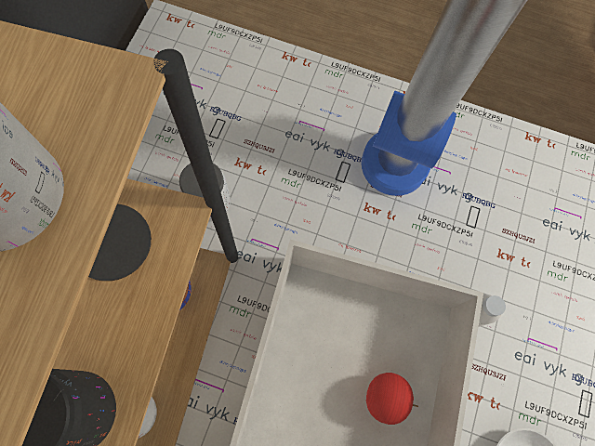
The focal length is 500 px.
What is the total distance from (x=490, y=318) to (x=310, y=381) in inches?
11.75

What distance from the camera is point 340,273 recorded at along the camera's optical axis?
83.8cm

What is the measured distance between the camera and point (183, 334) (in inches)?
32.13

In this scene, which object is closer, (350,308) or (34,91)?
(34,91)

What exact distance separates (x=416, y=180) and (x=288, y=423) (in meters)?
0.46

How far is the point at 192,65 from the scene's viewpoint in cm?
98.4

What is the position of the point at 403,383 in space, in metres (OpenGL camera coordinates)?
(0.159, -0.241, -0.750)

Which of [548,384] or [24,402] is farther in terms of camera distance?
[548,384]

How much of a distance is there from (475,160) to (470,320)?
1.123ft

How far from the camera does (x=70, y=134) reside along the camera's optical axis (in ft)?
1.06

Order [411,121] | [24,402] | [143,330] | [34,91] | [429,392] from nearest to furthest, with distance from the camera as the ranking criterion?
[24,402] → [34,91] → [143,330] → [411,121] → [429,392]

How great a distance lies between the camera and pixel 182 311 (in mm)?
828

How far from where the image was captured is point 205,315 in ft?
2.71

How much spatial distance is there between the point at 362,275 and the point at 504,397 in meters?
0.31

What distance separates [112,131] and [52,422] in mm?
249

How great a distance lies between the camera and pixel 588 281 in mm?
882

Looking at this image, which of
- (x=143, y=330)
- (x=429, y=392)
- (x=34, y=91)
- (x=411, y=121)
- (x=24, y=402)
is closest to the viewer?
(x=24, y=402)

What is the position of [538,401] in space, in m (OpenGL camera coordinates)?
(0.394, -0.292, -0.814)

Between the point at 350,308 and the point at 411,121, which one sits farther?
the point at 350,308

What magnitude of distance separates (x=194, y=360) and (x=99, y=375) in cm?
27.9

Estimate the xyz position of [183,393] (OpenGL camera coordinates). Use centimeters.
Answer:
(-18.0, -27.0, -78.8)

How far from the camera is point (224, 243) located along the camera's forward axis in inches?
29.48

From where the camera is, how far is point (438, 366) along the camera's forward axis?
2.696 feet
